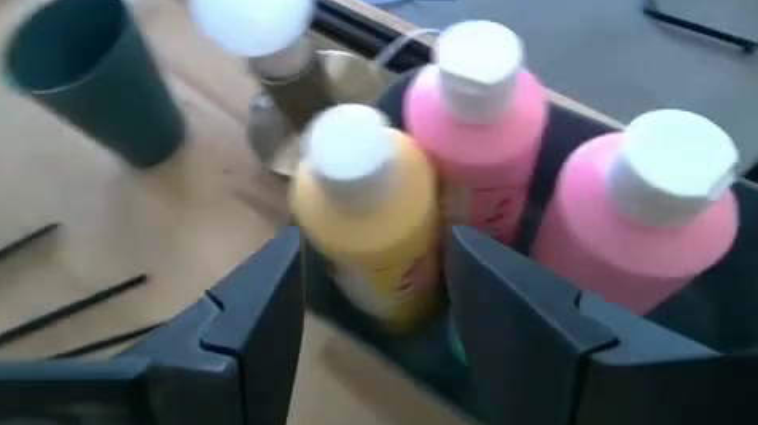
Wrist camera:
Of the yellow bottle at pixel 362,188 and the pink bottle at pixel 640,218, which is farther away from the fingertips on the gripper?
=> the pink bottle
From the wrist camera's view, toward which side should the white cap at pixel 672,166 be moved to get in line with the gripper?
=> left
